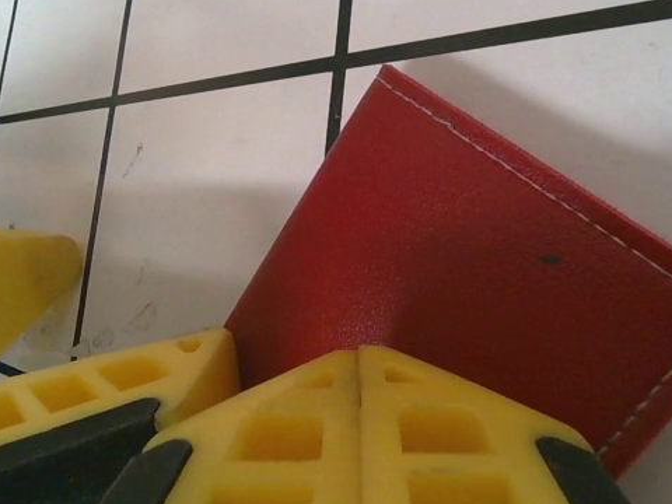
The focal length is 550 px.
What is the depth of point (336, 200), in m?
0.11
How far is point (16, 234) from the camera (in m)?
0.18
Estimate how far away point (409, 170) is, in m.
0.10
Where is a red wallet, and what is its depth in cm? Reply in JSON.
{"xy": [434, 244], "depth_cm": 9.8}
